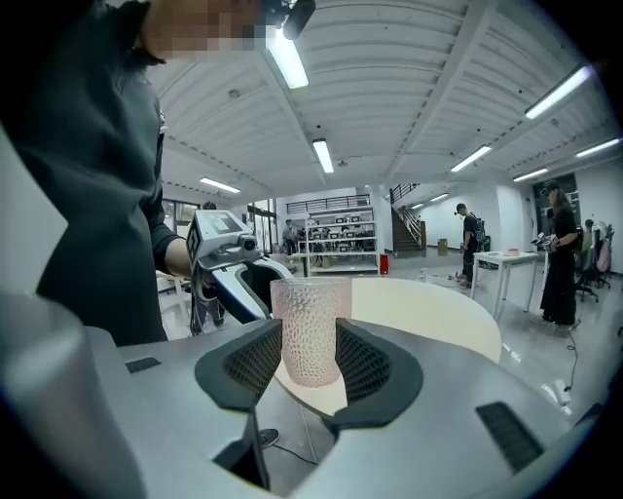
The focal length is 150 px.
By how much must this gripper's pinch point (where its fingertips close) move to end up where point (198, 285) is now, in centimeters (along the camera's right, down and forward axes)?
(-14.3, 0.1, 6.4)

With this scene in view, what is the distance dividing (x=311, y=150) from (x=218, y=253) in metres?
2.95

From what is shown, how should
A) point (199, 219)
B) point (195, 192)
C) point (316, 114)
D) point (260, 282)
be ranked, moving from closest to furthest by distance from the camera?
1. point (199, 219)
2. point (260, 282)
3. point (316, 114)
4. point (195, 192)

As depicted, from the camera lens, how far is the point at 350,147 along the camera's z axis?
8.746ft

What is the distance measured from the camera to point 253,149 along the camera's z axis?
250.0 centimetres

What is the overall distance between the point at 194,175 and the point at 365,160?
4293 millimetres

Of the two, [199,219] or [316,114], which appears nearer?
[199,219]

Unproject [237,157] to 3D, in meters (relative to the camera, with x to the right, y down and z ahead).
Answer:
(-1.499, -1.856, 2.668)

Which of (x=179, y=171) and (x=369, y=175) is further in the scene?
(x=369, y=175)

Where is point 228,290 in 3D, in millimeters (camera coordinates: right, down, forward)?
(-87, 50, 146)

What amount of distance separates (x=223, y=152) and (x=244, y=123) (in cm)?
96.6

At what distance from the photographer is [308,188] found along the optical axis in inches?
181.11

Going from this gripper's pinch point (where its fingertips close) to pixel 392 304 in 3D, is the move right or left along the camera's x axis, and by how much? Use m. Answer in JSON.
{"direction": "right", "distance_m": 0.421}

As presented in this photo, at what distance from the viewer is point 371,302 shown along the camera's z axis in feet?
2.27

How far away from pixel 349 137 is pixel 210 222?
3074 millimetres

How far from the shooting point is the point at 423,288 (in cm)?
73.7

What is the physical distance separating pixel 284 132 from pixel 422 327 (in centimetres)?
289.4

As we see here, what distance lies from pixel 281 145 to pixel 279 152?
0.24 m

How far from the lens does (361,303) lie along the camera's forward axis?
0.69 m

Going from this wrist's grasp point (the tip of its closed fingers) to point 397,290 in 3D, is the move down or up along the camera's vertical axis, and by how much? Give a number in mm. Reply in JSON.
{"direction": "down", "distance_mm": 220}

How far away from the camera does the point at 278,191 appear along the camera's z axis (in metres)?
4.86

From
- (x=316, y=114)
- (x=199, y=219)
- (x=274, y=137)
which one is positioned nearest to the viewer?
(x=199, y=219)

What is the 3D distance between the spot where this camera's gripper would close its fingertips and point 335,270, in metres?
4.13

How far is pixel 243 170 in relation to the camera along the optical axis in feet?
10.71

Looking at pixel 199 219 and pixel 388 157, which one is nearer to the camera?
pixel 199 219

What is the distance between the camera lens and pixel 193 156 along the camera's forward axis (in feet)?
6.88

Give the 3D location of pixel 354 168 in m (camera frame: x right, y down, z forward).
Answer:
(1.241, -2.051, 3.559)
